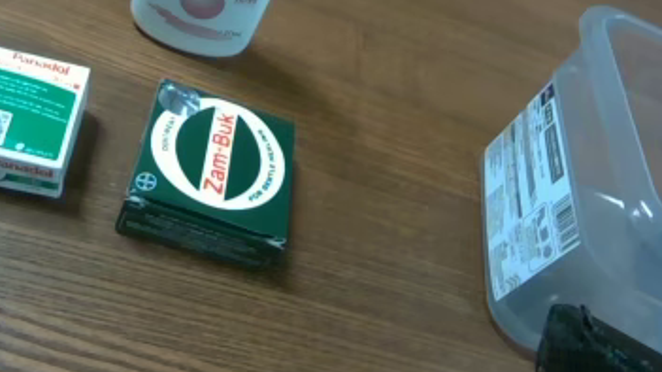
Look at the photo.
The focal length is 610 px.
Prompt: Any idea how wide the small green Zam-Buk box is in cm? Tell me briefly.
Response: Just about 6.0 cm.

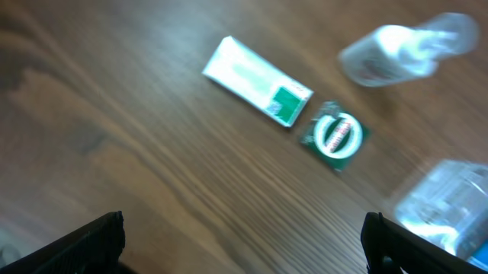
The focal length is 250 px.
Prompt: Any idea how wide the green-and-white box at (238, 68) is in cm? Tell me briefly.
Response: Just about 5.0 cm.

